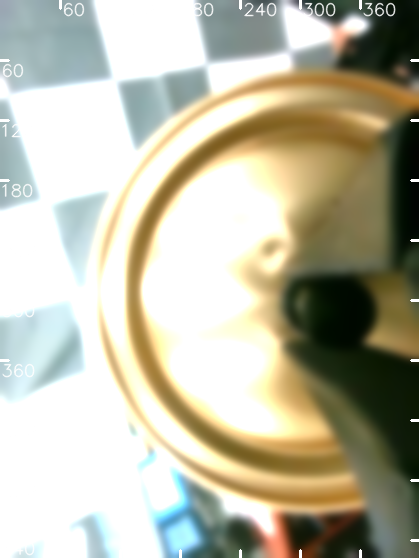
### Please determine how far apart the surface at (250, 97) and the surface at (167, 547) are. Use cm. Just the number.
319.7

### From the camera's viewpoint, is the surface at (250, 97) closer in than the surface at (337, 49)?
Yes.

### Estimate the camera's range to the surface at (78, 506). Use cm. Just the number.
370.9

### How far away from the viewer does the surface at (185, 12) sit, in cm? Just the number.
54.3

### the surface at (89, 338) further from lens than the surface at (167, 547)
No.

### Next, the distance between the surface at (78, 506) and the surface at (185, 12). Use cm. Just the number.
457.9

